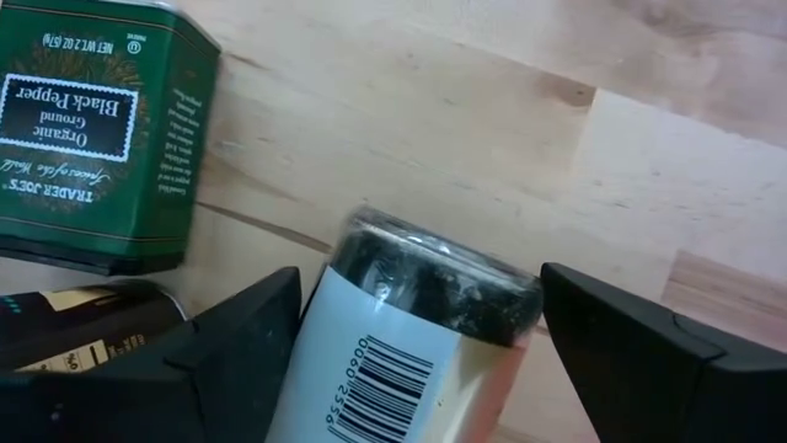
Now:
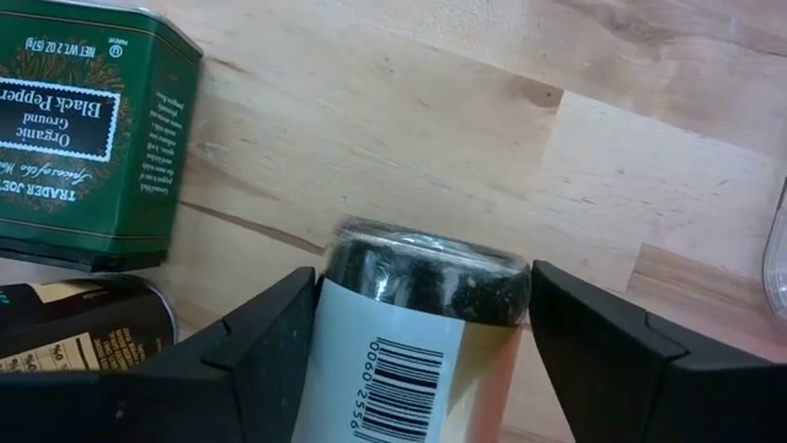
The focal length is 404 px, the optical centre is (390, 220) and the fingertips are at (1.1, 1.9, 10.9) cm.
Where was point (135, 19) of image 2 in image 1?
[154, 13]
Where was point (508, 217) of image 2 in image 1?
[534, 220]
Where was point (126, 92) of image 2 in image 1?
[144, 90]
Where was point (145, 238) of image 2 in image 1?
[162, 240]
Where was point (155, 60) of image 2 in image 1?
[173, 57]
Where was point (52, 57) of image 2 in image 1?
[69, 53]
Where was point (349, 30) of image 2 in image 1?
[373, 25]
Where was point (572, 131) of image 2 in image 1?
[605, 131]
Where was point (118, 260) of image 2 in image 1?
[135, 263]
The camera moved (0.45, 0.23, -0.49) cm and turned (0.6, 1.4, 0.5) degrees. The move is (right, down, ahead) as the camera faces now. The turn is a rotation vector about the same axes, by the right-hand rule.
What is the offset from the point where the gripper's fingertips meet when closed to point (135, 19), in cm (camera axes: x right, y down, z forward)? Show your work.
Match in image 1: (154, 13)
Lens distortion: small
Corrected for the turn = (154, 13) rotated by (-0.6, -1.4, -0.5) degrees = (140, 17)
Disparity in x = 140 − 135 = 5 px, too small to triangulate
Depth ≈ 11.7 cm
Right of the camera = (x − centre x) × depth ÷ focal length = (135 − 390) × 11.7 ÷ 404 = -7.4 cm
Down from the camera = (y − centre y) × depth ÷ focal length = (19 − 220) × 11.7 ÷ 404 = -5.8 cm
From the fingertips = (right, down, depth) − fingertips = (-7.4, -5.8, 11.7) − (1.1, 1.9, 10.9) = (-8.5, -7.7, 0.8) cm
Is that point where the fingertips would close? no
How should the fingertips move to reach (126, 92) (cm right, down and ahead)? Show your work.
Match in image 1: (144, 90)
Lens distortion: small
Corrected for the turn = (144, 90) rotated by (-0.6, -1.4, -0.5) degrees = (130, 95)
Disparity in x = 130 − 126 = 4 px, too small to triangulate
Depth ≈ 11.7 cm
Right of the camera ≈ -7.8 cm
Down from the camera ≈ -3.7 cm
From the fingertips = (right, down, depth) − fingertips = (-7.8, -3.7, 11.7) − (1.1, 1.9, 10.9) = (-8.9, -5.6, 0.8) cm
Is that point where the fingertips would close? no
